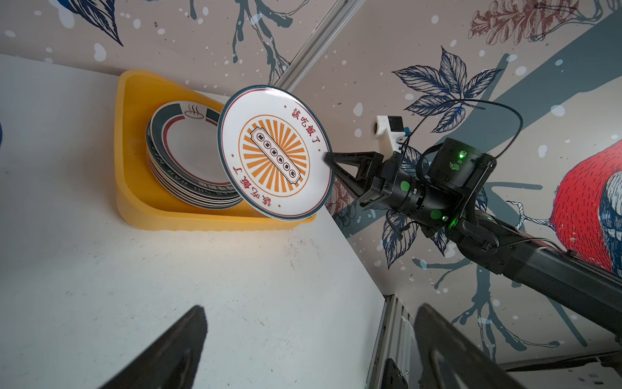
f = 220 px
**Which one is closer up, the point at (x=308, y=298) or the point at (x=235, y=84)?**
The point at (x=308, y=298).

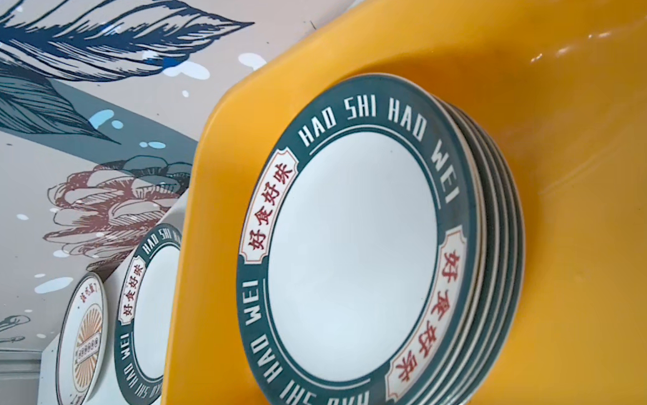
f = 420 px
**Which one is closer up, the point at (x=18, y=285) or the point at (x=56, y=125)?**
The point at (x=56, y=125).

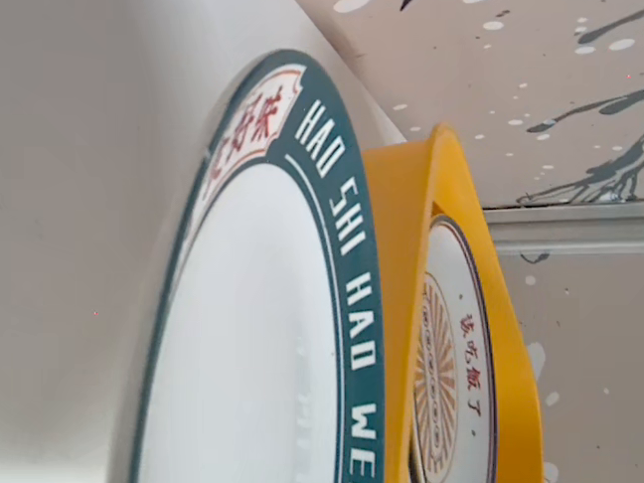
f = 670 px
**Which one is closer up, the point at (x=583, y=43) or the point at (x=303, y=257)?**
The point at (x=303, y=257).

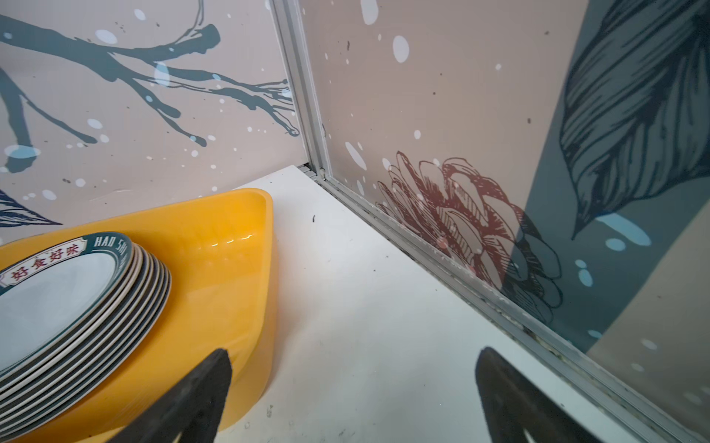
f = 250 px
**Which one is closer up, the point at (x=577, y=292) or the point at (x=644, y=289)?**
The point at (x=644, y=289).

